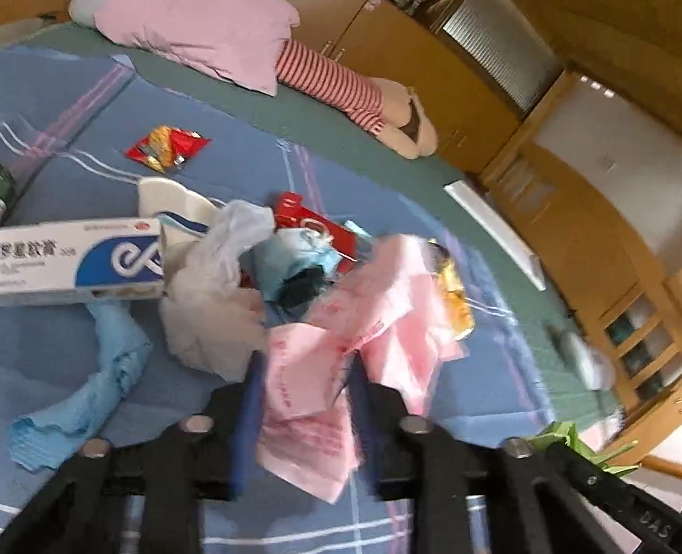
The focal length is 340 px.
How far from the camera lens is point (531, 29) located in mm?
1175

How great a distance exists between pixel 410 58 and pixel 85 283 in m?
1.517

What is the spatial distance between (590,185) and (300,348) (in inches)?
64.91

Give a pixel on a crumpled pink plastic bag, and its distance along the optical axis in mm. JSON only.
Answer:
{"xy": [300, 418], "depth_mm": 113}

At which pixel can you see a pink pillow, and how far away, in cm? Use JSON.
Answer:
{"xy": [200, 16], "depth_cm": 58.1}

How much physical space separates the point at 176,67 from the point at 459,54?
4.295 feet

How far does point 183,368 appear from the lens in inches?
7.95

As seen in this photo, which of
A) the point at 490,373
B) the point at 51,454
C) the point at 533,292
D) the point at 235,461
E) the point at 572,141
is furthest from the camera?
the point at 572,141

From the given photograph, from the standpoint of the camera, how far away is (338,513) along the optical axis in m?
0.193

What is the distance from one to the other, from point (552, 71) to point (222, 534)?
7.163 ft

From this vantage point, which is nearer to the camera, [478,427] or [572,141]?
[478,427]

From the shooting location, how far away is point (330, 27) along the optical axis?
3.598ft

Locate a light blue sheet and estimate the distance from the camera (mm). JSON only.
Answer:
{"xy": [94, 391], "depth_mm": 136}

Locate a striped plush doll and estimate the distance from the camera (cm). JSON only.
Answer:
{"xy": [334, 83], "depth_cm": 94.8}

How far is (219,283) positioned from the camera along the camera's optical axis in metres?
0.198

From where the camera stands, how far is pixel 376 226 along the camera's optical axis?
1.755 feet

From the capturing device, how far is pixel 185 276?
0.189 metres

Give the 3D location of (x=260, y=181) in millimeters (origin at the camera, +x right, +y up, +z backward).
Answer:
(-103, 124, -424)

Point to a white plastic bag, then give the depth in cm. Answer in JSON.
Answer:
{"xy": [212, 295], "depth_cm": 19.2}

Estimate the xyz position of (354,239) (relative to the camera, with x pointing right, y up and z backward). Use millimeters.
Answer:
(17, 46, -420)

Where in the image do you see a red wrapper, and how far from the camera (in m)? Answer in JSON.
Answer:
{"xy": [165, 148], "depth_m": 0.313}

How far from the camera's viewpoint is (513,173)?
5.333ft

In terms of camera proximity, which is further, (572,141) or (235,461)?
(572,141)
